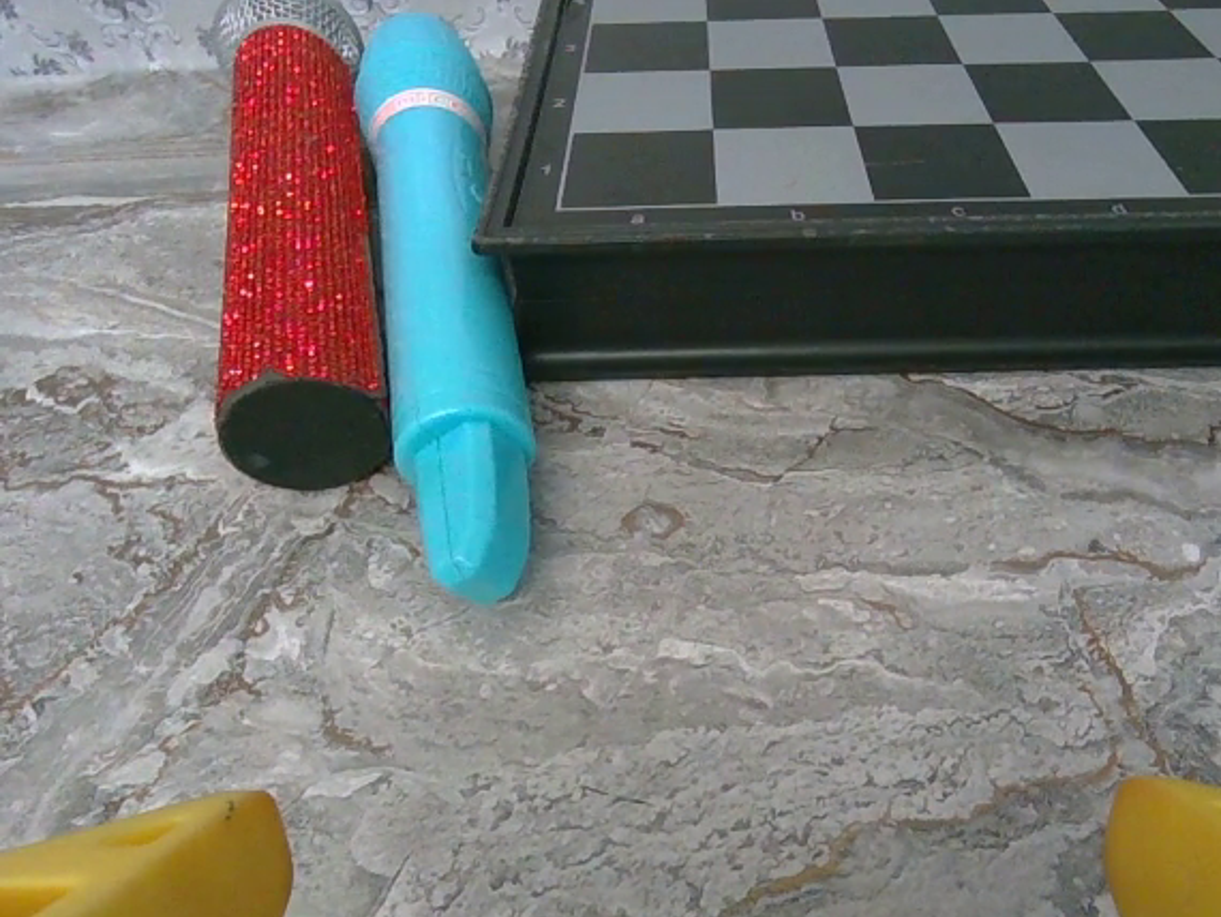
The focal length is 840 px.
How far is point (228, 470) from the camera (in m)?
0.215
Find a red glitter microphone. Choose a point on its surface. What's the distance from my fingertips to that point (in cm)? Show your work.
Where the fingertips would meet: at (697, 827), depth: about 9.3 cm
Red glitter microphone: at (303, 414), depth: about 19.0 cm
Forward = object depth - fingertip depth = 19.0 - 9.3 = 9.7 cm
Right of the fingertips: about -8.9 cm
Down from the fingertips: about -5.7 cm
Distance = sqrt(forward^2 + right^2 + down^2) = sqrt(9.7^2 + (-8.9)^2 + (-5.7)^2) = 14.3 cm
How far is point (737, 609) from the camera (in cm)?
18.4
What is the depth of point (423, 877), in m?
0.150
